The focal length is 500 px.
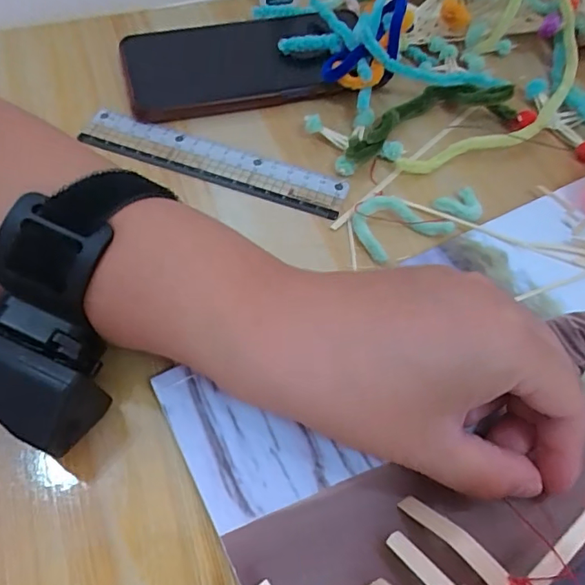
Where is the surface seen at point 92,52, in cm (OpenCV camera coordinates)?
(-13.3, -15.9, 33.0)

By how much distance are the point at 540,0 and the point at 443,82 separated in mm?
129

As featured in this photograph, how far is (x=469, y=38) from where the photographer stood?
34.4 cm

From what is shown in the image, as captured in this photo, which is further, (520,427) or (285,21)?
(285,21)

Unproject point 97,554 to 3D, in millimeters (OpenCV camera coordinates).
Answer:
(-72, 96, 184)

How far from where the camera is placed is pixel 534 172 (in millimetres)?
306

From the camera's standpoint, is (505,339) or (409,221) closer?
(505,339)

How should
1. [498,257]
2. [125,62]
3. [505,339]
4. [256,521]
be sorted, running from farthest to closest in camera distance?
1. [125,62]
2. [498,257]
3. [256,521]
4. [505,339]

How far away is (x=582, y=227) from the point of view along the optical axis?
0.27m

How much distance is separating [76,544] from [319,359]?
0.385 ft

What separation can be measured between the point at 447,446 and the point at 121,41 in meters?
0.32

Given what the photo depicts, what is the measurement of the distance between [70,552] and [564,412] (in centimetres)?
18.3

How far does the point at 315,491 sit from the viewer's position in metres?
0.20

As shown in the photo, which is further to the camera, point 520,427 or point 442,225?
point 442,225

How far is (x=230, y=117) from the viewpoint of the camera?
0.31 m

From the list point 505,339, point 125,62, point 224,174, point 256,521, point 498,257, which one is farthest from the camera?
point 125,62

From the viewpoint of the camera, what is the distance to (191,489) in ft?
0.64

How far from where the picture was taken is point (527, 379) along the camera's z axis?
0.525 feet

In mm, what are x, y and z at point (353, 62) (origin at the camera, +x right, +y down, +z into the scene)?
(37, -140, 304)

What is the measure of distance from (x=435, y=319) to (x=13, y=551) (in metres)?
0.17

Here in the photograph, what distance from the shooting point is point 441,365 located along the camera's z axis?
0.16 metres

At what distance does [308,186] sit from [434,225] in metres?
0.07

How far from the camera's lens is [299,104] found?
32.1cm
